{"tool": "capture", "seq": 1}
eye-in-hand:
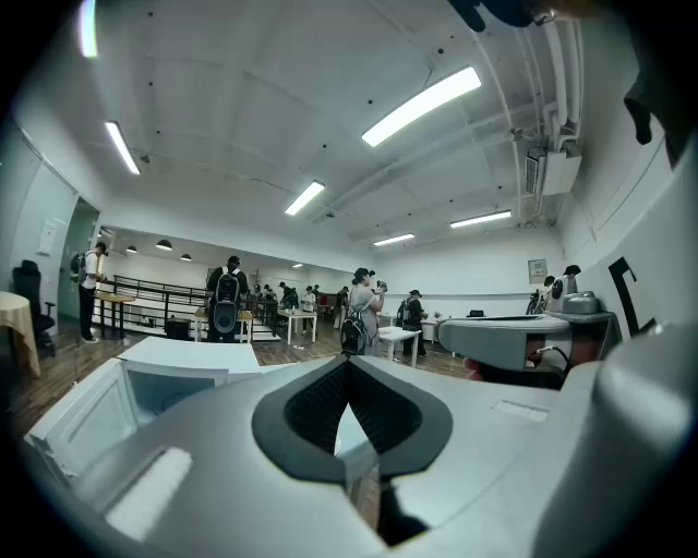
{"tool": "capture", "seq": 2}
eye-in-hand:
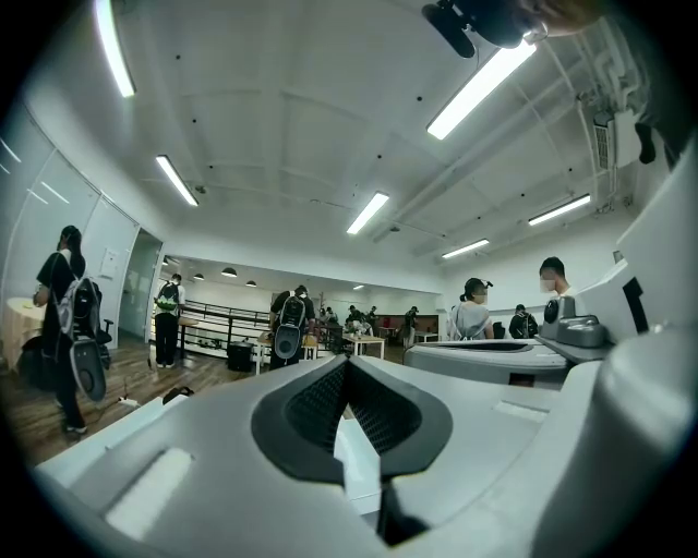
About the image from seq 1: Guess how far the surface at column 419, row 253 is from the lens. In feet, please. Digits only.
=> 16.1
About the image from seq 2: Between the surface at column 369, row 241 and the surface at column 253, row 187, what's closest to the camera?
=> surface at column 253, row 187
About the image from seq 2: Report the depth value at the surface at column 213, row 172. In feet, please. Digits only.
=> 8.1
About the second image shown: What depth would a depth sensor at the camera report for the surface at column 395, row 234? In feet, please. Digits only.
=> 14.0
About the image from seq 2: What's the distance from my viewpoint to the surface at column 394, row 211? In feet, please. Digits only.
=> 11.3
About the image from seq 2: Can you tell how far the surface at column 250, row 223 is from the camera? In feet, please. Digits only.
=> 11.8
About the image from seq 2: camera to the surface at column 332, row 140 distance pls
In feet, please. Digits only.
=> 6.9
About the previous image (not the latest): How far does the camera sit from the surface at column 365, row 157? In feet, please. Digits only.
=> 8.1
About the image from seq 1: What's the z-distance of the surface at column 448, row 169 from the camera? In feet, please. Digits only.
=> 7.6
